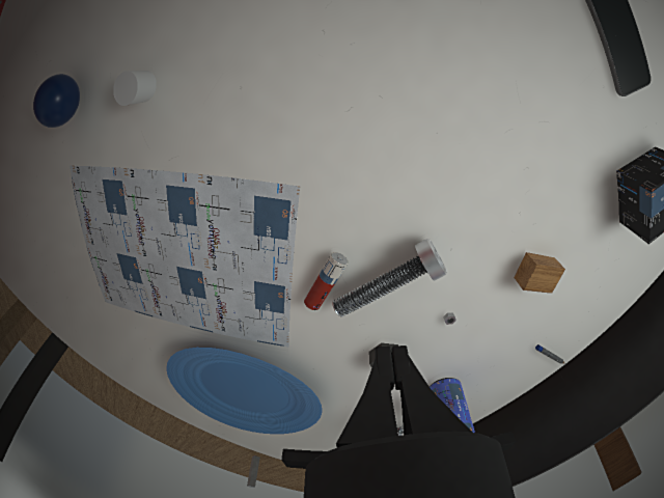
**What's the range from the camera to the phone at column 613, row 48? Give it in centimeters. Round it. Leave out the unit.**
13

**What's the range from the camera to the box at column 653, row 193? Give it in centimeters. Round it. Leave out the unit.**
16

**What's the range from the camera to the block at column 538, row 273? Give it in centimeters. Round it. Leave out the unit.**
25

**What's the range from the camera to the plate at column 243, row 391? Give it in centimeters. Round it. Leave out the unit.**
42

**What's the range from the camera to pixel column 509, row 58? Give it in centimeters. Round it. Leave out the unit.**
17

